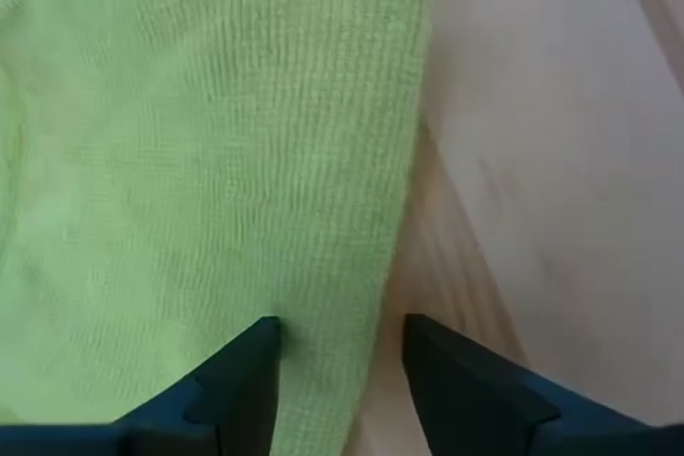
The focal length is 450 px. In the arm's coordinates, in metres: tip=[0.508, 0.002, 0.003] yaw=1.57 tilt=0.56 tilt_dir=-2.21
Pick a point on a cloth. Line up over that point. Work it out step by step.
Cloth: at (168, 188)
Spot straight below the gripper: (340, 335)
Offset right in the image ≈ -0.048 m
Offset up in the image ≈ 0.038 m
Image right, in the arm's axes = (cos(yaw), sin(yaw)) = (cos(1.57), sin(1.57)) = (0.001, 1.000)
Image up, in the arm's axes = (-sin(yaw), cos(yaw)) = (-1.000, 0.001)
Move = offset right × image right + offset up × image up = -0.048 × (0.001, 1.000) + 0.038 × (-1.000, 0.001) = (-0.038, -0.048) m
New position = tip + move = (0.508, 0.002) + (-0.038, -0.048) = (0.470, -0.046) m
Distance to move = √((-0.038)² + (-0.048)²) = 0.061 m
Lined up to begin with (within 0.02 m)? 0.061 ≥ 0.02, so no
